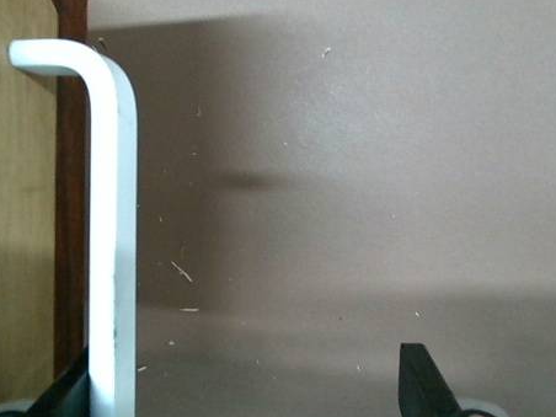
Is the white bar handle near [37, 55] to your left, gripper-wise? yep
